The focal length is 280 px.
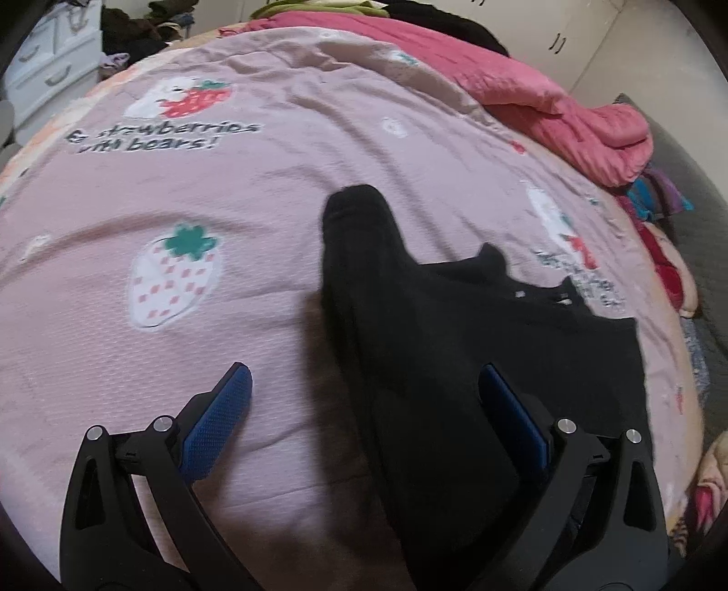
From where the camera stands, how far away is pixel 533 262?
269 millimetres

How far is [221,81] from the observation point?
0.873 ft

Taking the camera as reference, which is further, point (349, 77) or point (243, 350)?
point (349, 77)

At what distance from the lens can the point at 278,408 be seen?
127 mm

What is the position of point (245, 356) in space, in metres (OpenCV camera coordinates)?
(-0.061, 0.035, 0.133)

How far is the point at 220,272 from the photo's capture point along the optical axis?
15.2 centimetres

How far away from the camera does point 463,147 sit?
34.1cm

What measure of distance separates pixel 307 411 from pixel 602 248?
563 mm

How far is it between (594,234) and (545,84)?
1.728ft

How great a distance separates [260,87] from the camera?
27.2 cm

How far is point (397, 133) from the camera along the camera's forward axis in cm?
29.7

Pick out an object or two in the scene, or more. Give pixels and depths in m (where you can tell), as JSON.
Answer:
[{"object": "bed", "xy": [228, 318], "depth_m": 0.140}, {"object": "black garment", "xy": [455, 364]}]

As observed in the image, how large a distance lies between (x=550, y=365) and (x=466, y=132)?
372 mm

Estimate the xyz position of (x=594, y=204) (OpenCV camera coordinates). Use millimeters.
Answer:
(586, -217, 507)

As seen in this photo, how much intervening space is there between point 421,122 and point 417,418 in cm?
35.8

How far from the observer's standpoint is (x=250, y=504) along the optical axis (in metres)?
0.096

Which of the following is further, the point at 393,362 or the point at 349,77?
the point at 349,77

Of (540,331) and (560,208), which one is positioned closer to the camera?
(540,331)
